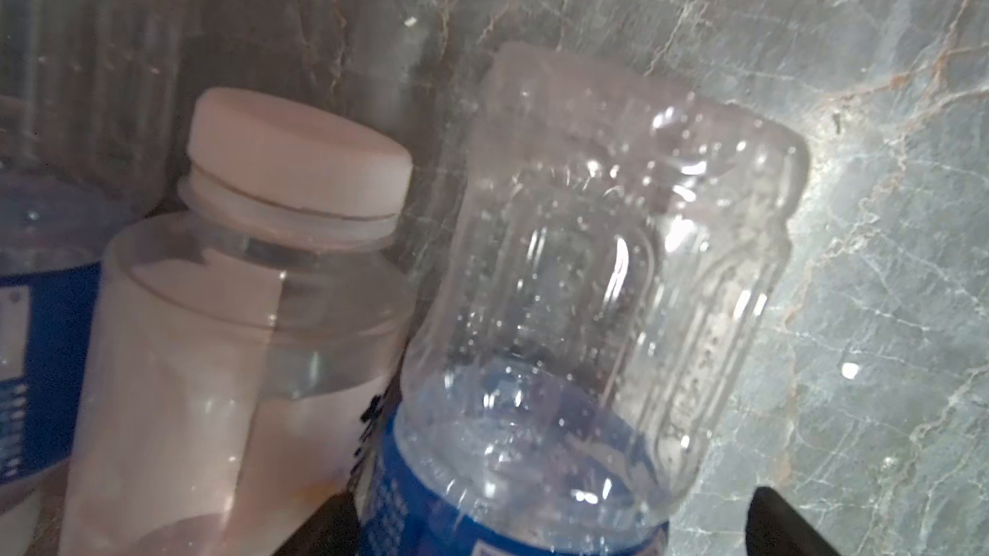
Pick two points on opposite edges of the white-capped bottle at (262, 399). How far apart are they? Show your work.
Actual size ~ 5.2 cm
Edge pixels: (85, 370), (360, 416)
Apparent size = sqrt((360 - 85)**2 + (416 - 370)**2) = 279 px
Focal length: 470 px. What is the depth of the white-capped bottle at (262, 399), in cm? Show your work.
Depth = focal length * actual size / apparent size = 470 * 5.2 / 279 = 8.8 cm
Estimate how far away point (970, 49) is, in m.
0.12
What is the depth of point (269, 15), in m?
0.12
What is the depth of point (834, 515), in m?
0.14
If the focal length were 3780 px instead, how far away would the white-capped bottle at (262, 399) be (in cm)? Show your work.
Depth = focal length * actual size / apparent size = 3780 * 5.2 / 279 = 70.5 cm
